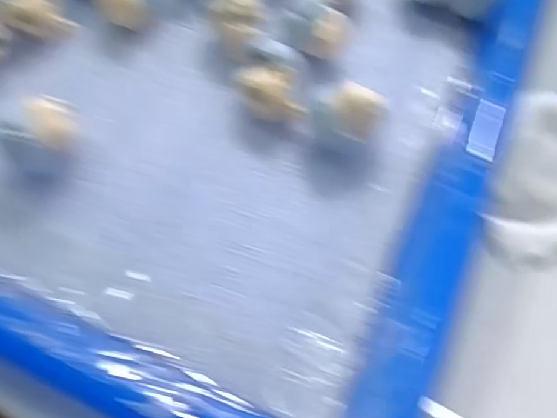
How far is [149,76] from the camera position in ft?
0.66

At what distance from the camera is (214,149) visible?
0.18 meters

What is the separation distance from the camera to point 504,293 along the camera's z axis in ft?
0.54

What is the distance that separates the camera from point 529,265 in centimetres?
16.8

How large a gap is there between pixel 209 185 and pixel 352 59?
0.274 feet

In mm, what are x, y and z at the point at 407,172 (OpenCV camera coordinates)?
(48, -13, 178)

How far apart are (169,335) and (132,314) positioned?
0.01m

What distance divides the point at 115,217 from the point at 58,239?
21 mm

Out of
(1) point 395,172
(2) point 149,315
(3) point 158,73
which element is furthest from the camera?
(3) point 158,73

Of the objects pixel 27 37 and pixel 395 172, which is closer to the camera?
pixel 395 172

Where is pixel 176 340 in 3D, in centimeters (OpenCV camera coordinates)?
(-3.2, 4.1, 15.0)

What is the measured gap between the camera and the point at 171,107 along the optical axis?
0.627ft

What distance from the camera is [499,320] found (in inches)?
6.34

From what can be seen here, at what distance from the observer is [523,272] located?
167mm

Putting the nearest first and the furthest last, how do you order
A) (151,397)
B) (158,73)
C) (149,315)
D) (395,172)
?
(151,397) → (149,315) → (395,172) → (158,73)

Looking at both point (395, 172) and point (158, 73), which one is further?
point (158, 73)

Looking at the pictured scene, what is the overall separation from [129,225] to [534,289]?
0.465ft

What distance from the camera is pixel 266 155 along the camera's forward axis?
18.2 cm

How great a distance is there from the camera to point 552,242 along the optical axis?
6.67 inches

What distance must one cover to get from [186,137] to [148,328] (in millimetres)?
73

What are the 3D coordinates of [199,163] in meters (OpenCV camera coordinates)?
(-0.029, -0.017, 0.180)

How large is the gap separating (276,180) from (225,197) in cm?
1.9

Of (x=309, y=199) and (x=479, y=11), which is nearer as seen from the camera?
(x=309, y=199)
